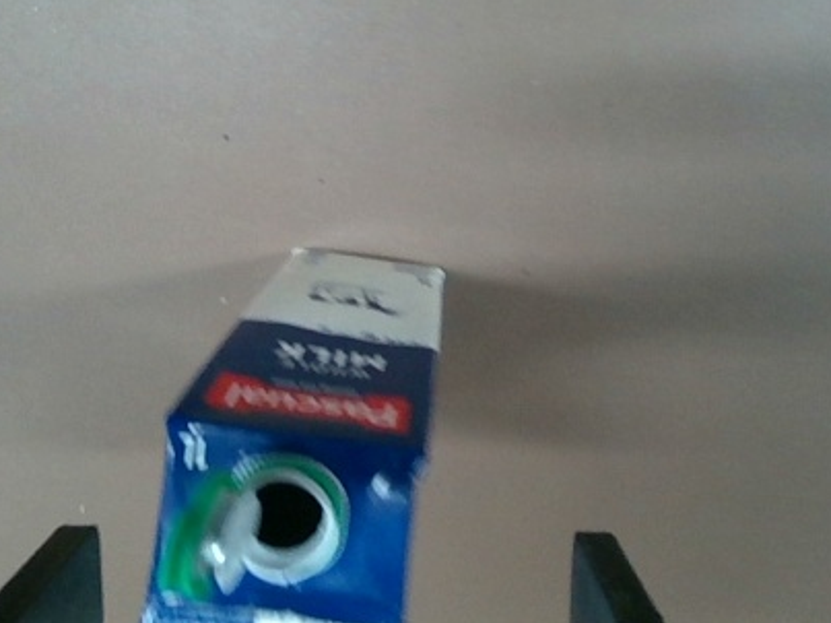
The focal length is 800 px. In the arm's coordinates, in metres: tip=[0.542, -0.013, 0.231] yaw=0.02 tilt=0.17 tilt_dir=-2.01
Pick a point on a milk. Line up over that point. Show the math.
Milk: pixel (297, 479)
Where the gripper would land: (359, 477)
Offset right in the image ≈ -0.016 m
Offset up in the image ≈ -0.001 m
Image right, in the arm's axes = (cos(yaw), sin(yaw)) = (cos(0.02), sin(0.02)) = (1.000, 0.020)
Image up, in the arm's axes = (-sin(yaw), cos(yaw)) = (-0.020, 1.000)
Move = offset right · image right + offset up · image up = -0.016 · (1.000, 0.020) + (-0.001) · (-0.020, 1.000) = (-0.016, -0.001) m
New position = tip + move = (0.542, -0.013) + (-0.016, -0.001) = (0.526, -0.014) m
Distance to move = √((-0.016)² + (-0.001)²) = 0.016 m
Lined up before the move (within 0.02 m)? 0.016 < 0.02, so yes
